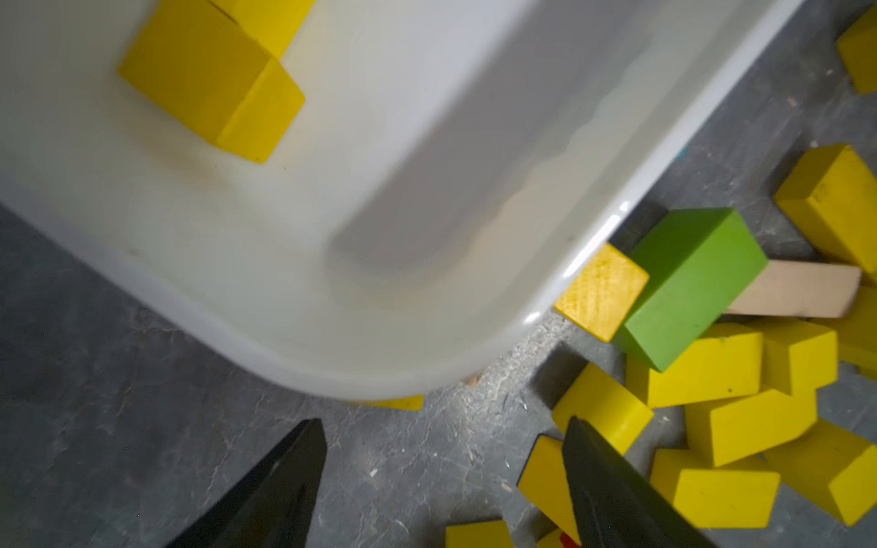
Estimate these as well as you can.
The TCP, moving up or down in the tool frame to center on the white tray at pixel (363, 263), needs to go 3 cm up.
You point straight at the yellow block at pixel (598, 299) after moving 6 cm to the right and 3 cm up.
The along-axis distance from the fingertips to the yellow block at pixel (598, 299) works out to 3 cm.
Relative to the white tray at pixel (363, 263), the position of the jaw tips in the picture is lower.
